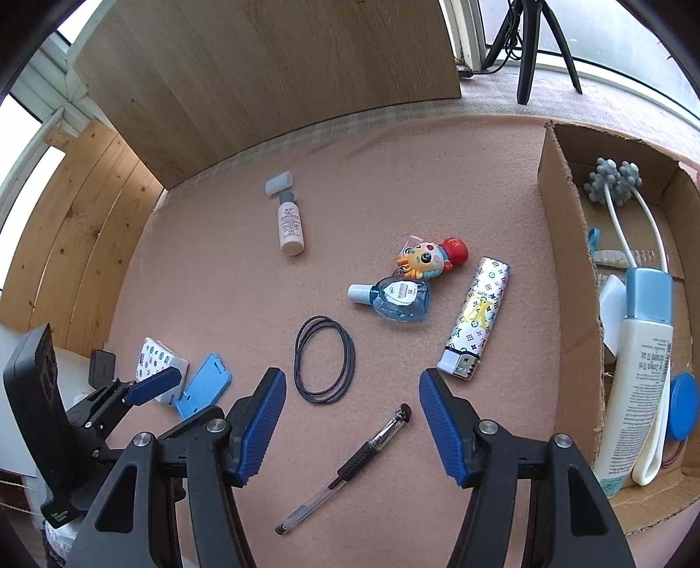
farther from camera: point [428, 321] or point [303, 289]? point [303, 289]
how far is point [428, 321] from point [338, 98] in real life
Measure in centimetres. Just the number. 29.9
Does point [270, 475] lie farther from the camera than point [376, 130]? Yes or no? no
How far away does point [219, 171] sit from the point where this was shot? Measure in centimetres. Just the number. 35.7
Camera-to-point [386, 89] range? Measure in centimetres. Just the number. 25.3
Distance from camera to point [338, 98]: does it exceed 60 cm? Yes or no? no
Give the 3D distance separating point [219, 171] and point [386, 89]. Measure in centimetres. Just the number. 27.9
